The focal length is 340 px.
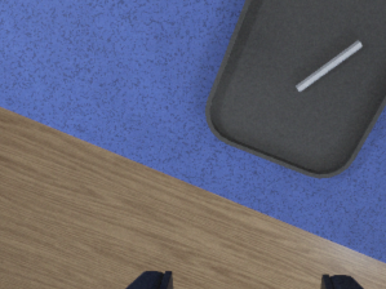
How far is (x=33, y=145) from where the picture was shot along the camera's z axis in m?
1.288

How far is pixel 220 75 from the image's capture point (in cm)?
33.8

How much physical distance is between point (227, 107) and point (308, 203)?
0.488ft

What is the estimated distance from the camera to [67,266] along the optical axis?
4.799ft

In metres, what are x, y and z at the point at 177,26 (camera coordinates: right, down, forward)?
(-0.014, -0.118, 0.341)

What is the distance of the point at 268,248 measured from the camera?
4.231 feet

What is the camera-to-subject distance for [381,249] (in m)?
0.391

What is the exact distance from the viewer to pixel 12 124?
127.2 centimetres

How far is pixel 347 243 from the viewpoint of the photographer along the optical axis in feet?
1.298

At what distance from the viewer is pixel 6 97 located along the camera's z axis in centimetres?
39.9

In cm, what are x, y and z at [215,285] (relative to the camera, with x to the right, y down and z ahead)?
(9.5, 57.4, 139.1)
